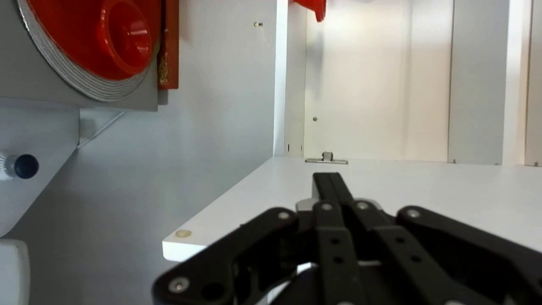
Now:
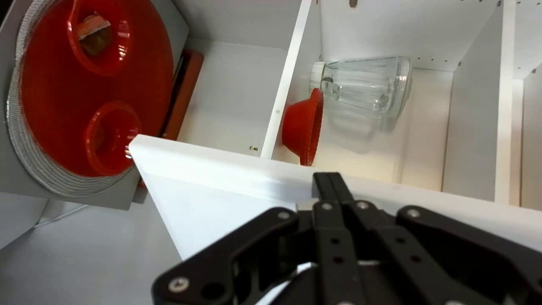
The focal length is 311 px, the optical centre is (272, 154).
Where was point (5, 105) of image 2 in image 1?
[18, 12]
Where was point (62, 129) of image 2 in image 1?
[77, 33]
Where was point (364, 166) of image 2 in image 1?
[373, 14]
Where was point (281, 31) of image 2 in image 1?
out of view
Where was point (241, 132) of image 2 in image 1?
[241, 11]
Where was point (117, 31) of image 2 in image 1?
out of view
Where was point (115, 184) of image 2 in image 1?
[139, 87]
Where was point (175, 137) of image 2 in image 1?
[177, 31]
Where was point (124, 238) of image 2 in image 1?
[161, 138]
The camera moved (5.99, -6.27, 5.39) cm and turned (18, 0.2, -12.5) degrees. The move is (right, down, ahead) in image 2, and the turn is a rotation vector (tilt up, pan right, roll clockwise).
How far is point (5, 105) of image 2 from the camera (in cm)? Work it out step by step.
Same point in image 1: (18, 12)
Lens distortion: small
Corrected for the turn = (18, 12) rotated by (-18, -0.2, 12.5) degrees = (66, 73)
Shift in x = 66 − 5 = 61 px
Pixels from centre = 66 − 272 = -206 px
Depth = (focal length × move right − pixels from centre × move ahead) / shift = (311 × 5.99 − (-206) × 5.39) / 61 = (1862.89 − (-1110.34)) / 61 = 2973.23 / 61 = 48.7 cm
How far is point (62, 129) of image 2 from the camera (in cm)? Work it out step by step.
Same point in image 1: (77, 33)
Lens distortion: small
Corrected for the turn = (77, 33) rotated by (-18, -0.2, 12.5) degrees = (110, 100)
Shift in x = 110 − 62 = 48 px
Pixels from centre = 110 − 272 = -162 px
Depth = (focal length × move right − pixels from centre × move ahead) / shift = (311 × 5.99 − (-162) × 5.39) / 48 = (1862.89 − (-873.18)) / 48 = 2736.07 / 48 = 57.0 cm
